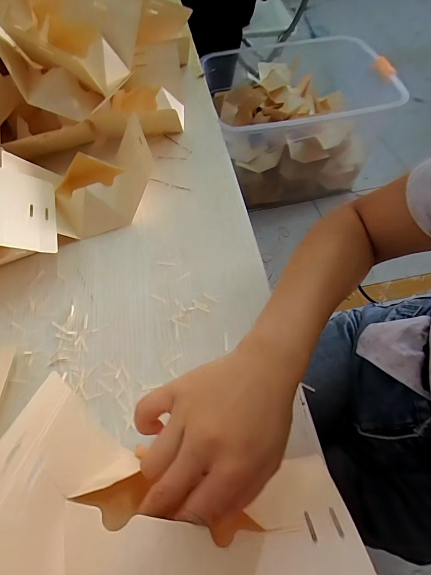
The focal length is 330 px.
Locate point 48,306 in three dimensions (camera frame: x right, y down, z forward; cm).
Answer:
(-20.0, 2.3, 39.9)

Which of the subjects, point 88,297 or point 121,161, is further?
point 121,161

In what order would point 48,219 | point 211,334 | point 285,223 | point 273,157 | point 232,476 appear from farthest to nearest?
point 285,223 > point 273,157 > point 48,219 > point 211,334 > point 232,476

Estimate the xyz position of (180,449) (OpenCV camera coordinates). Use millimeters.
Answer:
(-20, 94, 194)

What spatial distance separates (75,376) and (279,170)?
1127mm

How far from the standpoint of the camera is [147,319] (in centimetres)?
38.5

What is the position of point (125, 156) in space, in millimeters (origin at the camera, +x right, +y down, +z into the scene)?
(-126, -183, 464)

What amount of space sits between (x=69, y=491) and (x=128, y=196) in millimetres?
342

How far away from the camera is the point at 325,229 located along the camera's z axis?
1.081 feet

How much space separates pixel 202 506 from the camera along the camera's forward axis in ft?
0.627

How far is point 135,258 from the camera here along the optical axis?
1.399 ft

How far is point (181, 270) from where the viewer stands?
0.414m

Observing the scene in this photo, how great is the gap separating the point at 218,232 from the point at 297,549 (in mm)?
343

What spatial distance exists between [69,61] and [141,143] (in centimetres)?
16.4

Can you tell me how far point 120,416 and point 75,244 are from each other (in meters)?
0.236

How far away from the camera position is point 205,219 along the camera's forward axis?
46.1 cm

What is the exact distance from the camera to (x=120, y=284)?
0.411 m

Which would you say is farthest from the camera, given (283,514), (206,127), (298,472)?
(206,127)

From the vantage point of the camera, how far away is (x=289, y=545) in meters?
0.211

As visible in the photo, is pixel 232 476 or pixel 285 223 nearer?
pixel 232 476

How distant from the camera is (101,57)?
1.518 ft

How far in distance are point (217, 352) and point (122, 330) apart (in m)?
0.114

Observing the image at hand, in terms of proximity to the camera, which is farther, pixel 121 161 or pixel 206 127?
pixel 206 127
